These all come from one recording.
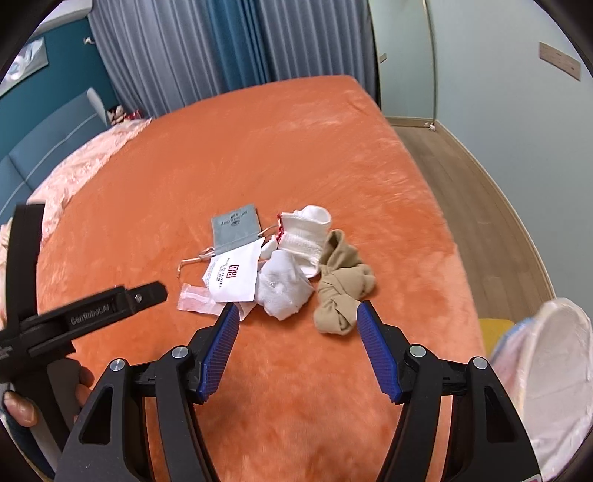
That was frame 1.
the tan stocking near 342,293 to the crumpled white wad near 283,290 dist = 5.7 cm
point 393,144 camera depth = 44.1 cm
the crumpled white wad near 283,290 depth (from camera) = 21.5 cm
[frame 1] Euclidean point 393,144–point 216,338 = 50.9 cm
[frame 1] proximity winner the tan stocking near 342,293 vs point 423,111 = the tan stocking near 342,293
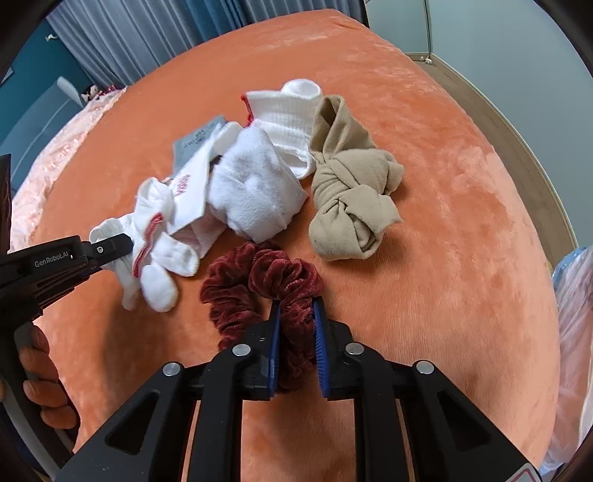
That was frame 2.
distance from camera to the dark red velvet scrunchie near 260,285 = 12.1 cm
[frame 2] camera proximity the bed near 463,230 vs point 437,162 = the bed near 463,230
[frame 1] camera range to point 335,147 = 45.0 cm
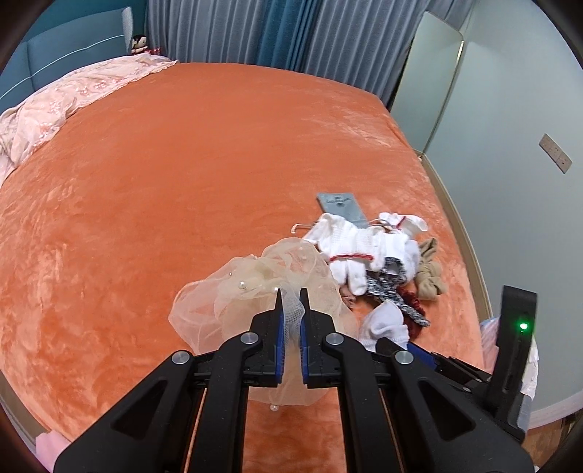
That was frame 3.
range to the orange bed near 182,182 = 36.9 cm
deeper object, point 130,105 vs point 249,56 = point 249,56
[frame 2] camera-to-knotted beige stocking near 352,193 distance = 10.3 cm
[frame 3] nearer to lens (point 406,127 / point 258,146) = point 258,146
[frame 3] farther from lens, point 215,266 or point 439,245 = point 439,245
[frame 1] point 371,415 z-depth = 16.1 cm
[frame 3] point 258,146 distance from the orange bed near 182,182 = 19.7 cm
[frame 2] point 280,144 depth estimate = 14.9 cm
